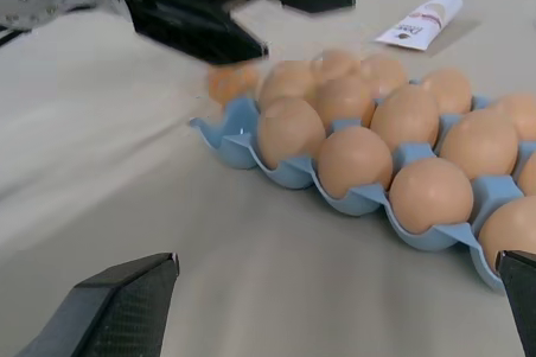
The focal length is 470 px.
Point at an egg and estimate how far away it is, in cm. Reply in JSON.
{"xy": [432, 192], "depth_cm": 22.7}
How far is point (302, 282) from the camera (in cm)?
23.0
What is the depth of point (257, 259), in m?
0.245
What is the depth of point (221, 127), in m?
0.317
